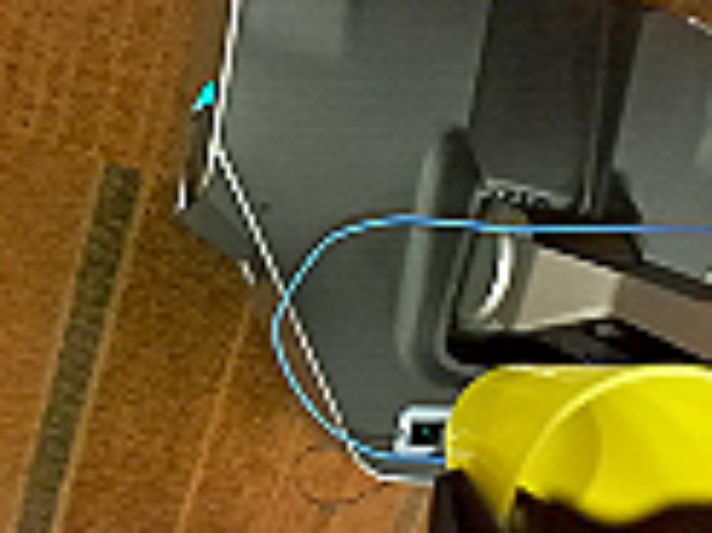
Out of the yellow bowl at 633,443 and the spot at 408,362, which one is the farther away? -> The spot at 408,362, I'd say.
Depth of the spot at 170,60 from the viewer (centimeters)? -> I'd estimate 66.6 cm.
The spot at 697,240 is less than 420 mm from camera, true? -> no
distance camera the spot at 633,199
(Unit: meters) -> Maybe 0.584 m.
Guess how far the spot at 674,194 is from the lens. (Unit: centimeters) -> The camera is 61.0 cm from the spot at 674,194.
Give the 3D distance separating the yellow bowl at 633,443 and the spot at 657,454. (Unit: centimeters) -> Roughly 0.8 cm.
